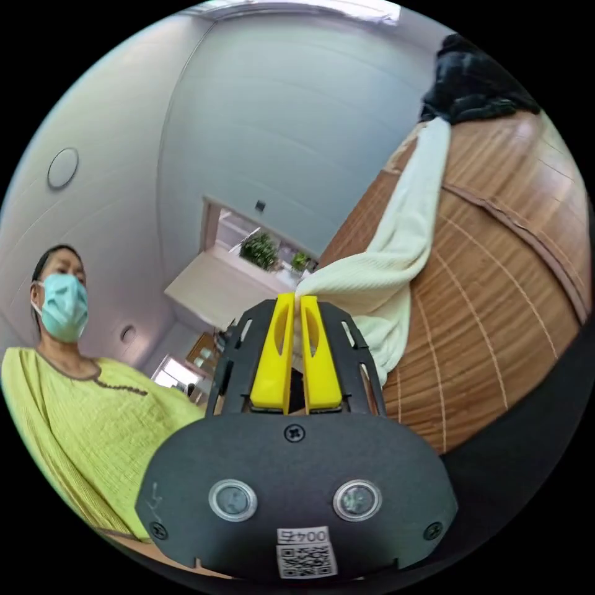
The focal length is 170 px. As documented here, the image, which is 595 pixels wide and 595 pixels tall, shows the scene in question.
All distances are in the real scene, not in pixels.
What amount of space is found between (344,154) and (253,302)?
1823mm

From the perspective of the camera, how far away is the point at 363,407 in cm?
5.7

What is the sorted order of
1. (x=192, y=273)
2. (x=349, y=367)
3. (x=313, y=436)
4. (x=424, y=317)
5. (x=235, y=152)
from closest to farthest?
(x=313, y=436) < (x=349, y=367) < (x=424, y=317) < (x=235, y=152) < (x=192, y=273)

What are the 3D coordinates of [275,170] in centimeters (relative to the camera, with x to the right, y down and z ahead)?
(-21.0, -115.4, 125.0)

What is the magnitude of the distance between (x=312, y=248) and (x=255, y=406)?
5.783 ft

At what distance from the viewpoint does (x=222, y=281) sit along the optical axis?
2.082m

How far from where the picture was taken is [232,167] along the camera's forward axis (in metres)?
1.282

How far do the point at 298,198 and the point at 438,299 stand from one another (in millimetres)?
1532

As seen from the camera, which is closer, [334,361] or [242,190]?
[334,361]

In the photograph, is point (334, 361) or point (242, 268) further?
point (242, 268)

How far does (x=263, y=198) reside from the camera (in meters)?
1.471

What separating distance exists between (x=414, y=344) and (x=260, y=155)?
1723 millimetres

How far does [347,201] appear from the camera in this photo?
1289mm

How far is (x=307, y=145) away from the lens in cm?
103.9

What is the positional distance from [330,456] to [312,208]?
5.428ft

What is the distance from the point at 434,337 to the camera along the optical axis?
0.186m

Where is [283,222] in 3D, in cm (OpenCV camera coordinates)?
(-15.9, -79.7, 161.0)

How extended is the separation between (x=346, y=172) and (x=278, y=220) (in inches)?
31.27

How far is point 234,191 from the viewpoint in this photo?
1.479 metres

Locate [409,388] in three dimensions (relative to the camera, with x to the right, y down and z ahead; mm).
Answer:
(148, 115, 190)

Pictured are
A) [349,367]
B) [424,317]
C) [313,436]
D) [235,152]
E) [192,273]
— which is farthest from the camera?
[192,273]

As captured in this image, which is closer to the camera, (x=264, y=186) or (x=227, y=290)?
(x=264, y=186)

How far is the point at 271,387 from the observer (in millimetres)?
65
